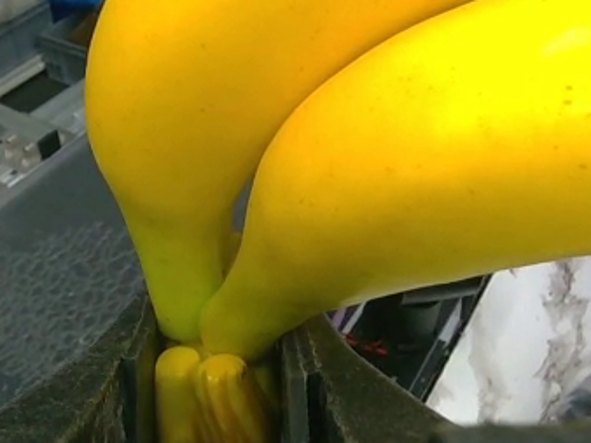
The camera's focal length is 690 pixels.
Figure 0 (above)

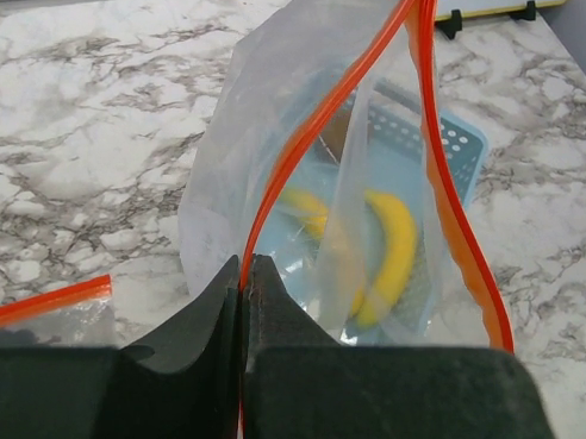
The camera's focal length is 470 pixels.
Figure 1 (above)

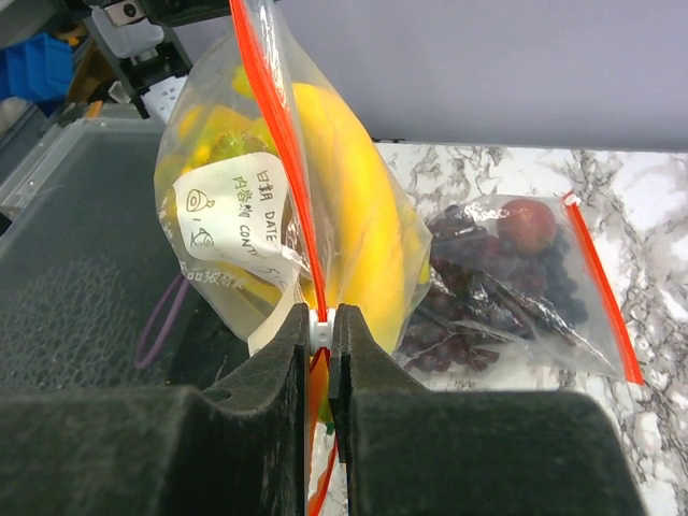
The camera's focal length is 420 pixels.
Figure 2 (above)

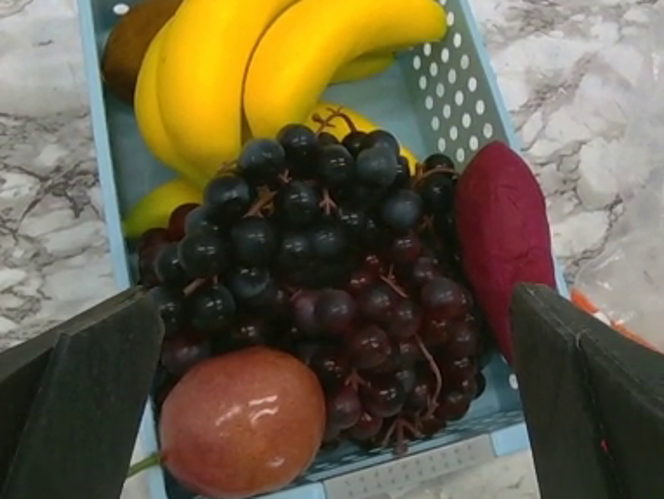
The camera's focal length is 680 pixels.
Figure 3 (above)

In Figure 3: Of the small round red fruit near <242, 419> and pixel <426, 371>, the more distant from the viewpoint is pixel <426, 371>.
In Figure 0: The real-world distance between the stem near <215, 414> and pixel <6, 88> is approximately 2.302 m.
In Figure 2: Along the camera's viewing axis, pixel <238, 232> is 0.162 m out.
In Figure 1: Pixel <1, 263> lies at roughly 0.429 m from the camera.
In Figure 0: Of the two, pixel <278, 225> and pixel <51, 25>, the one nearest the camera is pixel <278, 225>.
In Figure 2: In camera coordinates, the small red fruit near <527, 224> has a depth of 0.420 m.
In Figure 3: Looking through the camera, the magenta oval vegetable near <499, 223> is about 0.312 m away.
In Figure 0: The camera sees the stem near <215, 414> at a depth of 0.121 m.
